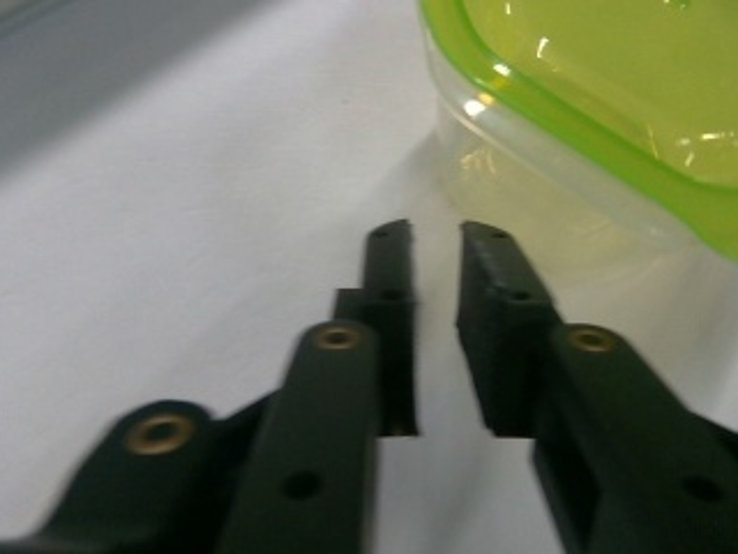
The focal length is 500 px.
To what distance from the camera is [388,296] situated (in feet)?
0.281

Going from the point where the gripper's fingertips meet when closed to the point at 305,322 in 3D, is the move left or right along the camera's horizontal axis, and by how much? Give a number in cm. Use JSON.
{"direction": "left", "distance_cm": 3.3}

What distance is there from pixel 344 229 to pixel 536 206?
0.054 metres

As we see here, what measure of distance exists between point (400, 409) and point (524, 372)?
22mm

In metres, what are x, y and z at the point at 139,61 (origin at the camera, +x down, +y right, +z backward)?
(-0.064, -0.068, -0.153)

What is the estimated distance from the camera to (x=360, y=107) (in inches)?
6.03

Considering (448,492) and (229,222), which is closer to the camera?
(448,492)

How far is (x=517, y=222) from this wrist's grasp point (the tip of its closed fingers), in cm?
3.8

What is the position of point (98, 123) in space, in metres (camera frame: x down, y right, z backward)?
(-0.043, -0.075, -0.144)

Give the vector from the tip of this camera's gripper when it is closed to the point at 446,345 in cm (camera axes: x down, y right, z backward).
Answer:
(1.5, 0.3, -1.6)

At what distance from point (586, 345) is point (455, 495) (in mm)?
57

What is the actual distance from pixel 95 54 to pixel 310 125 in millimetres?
67

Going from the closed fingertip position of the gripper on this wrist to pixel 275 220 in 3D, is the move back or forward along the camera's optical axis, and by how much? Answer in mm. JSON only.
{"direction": "forward", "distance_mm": 26}

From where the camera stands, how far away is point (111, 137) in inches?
5.60

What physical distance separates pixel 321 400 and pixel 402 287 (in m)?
0.029

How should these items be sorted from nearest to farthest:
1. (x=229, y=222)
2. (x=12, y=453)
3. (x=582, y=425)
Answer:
(x=582, y=425) → (x=12, y=453) → (x=229, y=222)

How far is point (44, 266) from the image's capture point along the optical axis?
127mm

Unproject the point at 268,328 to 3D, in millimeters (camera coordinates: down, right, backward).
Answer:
(13, -24, -125)

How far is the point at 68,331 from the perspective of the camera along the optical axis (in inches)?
4.77

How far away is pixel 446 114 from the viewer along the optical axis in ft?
0.493

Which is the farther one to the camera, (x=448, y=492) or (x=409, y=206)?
(x=409, y=206)

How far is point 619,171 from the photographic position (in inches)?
5.09

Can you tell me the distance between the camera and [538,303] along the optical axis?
78mm

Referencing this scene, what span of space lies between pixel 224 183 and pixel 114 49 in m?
0.058

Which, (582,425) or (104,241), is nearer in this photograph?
(582,425)

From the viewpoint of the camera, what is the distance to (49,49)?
15.2cm

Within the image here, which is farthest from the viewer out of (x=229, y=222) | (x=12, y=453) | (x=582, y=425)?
(x=229, y=222)
